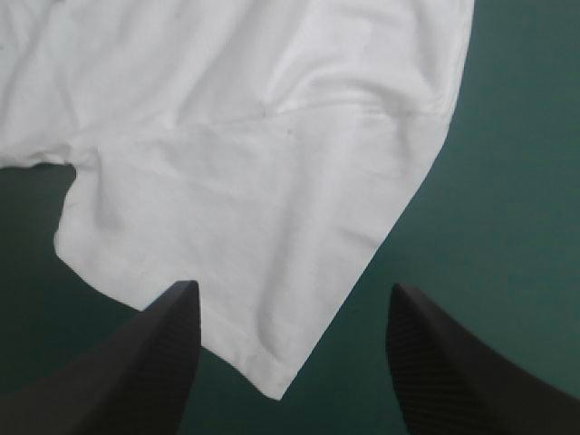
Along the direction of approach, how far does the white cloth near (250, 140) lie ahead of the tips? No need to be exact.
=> about 0.17 metres
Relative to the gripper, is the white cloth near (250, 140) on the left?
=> yes
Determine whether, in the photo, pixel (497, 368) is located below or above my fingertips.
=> below
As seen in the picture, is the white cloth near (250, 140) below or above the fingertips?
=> above
